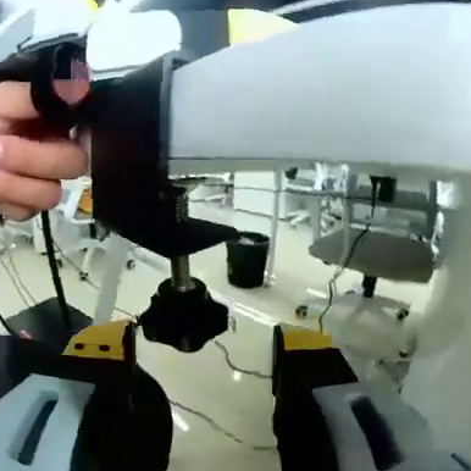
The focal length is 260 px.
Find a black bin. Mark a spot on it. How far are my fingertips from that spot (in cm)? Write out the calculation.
Where the fingertips would meet: at (227, 305), depth ≈ 12.8 cm
Black bin: at (248, 250), depth ≈ 137.6 cm
Forward = object depth - fingertip depth = 137.6 - 12.8 = 124.8 cm
Right of the fingertips ≈ 21.9 cm
Down from the fingertips ≈ 22.0 cm
Total distance = √(forward² + right² + down²) = √(124.8² + 21.9² + 22.0²) = 128.6 cm
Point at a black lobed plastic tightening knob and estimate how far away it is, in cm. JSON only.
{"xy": [179, 320], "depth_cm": 9.4}
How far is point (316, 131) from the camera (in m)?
0.037
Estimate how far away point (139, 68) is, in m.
0.067
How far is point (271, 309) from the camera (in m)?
1.165
